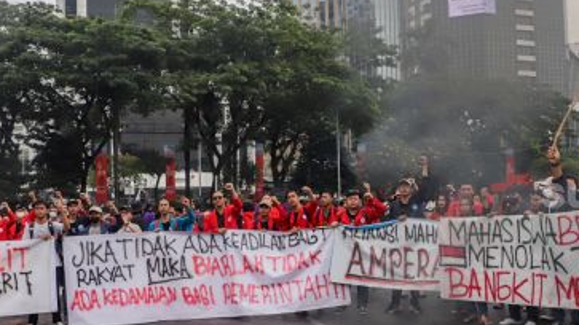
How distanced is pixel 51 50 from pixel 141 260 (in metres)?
18.7

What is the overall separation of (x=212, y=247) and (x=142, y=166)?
52653 mm

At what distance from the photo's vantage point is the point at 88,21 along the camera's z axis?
25469 millimetres

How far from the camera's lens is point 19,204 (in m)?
26.4

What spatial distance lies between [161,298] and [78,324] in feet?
3.57

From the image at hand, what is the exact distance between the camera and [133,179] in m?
69.1

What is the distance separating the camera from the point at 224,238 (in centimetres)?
923

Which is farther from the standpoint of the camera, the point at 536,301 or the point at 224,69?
the point at 224,69

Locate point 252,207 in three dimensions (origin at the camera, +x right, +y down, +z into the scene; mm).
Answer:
(-760, 944, 13992)

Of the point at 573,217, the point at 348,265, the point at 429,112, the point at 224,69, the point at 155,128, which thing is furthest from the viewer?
the point at 155,128

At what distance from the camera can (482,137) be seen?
151ft

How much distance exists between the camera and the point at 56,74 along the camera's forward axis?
80.7 feet

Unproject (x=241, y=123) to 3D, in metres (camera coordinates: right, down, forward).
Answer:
(-2.05, -1.66, 29.13)

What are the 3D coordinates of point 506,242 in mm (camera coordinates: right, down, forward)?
(2667, 994, 8351)

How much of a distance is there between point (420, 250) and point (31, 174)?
24345 mm

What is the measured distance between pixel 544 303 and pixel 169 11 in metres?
22.1

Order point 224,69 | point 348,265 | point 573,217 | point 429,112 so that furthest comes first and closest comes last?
point 429,112 > point 224,69 > point 348,265 > point 573,217

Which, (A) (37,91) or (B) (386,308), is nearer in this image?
(B) (386,308)

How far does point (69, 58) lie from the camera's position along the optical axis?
80.9 ft

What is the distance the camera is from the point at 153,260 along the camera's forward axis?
8.92 metres

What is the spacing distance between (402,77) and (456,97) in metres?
6.84

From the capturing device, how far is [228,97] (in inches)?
1047

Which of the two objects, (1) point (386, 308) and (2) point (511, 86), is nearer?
(1) point (386, 308)
